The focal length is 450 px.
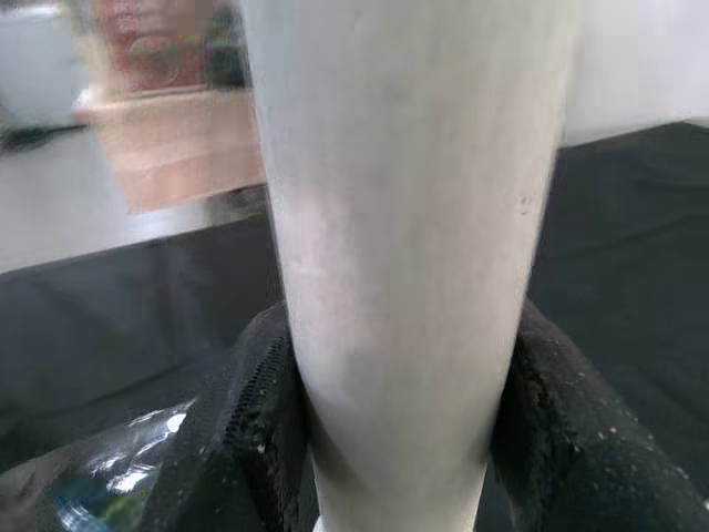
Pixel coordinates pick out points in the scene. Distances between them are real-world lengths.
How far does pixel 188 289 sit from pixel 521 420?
32.7cm

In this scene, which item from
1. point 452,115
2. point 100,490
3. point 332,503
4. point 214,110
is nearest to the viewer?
point 452,115

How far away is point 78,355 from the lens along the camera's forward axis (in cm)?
29.4

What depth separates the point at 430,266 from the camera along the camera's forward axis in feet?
0.175

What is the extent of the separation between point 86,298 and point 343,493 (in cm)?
33.4

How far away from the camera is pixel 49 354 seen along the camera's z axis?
0.295m

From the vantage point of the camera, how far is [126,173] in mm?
831

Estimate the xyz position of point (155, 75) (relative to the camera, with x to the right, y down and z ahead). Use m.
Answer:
(-0.355, -0.327, 0.796)

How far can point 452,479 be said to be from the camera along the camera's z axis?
0.072m

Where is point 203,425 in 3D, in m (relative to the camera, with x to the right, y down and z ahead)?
(-0.021, 0.023, 0.061)

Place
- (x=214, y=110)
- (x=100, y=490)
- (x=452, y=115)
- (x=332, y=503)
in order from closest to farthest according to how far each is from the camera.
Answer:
(x=452, y=115) → (x=332, y=503) → (x=100, y=490) → (x=214, y=110)

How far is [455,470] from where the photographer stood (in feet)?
0.233

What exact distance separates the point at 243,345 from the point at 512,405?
0.142 feet

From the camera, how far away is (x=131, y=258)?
387 millimetres

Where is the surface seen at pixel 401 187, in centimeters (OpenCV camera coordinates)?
(0.5, -0.8, 5.3)

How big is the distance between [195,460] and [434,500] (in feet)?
0.132

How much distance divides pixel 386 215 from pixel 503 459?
0.047m

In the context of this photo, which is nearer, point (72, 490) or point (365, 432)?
point (365, 432)

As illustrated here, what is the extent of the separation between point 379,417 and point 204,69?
0.885m

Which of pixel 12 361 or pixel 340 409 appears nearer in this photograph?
pixel 340 409

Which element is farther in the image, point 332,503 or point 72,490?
point 72,490

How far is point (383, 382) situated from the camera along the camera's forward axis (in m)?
0.060

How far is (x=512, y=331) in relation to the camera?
2.50 inches
